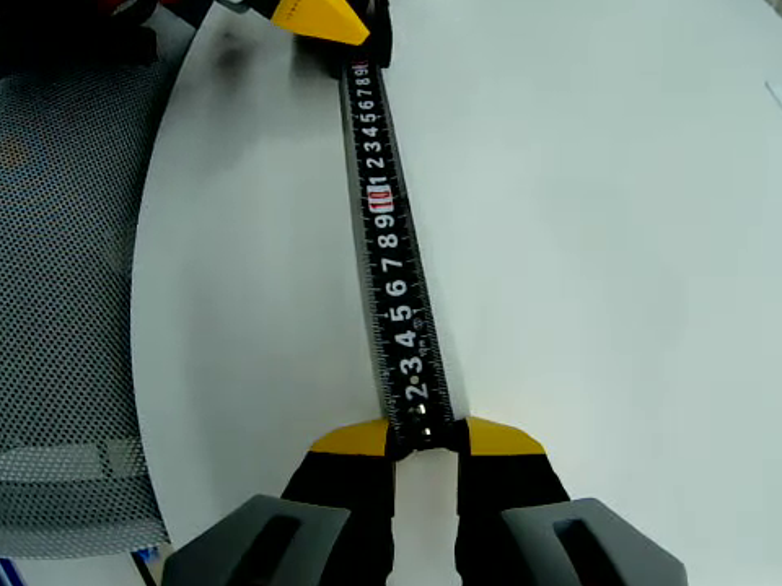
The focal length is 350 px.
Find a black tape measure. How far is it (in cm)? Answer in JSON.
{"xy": [403, 339], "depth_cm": 11.6}
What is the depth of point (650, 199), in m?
0.156
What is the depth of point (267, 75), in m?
0.193
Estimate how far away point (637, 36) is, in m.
0.202
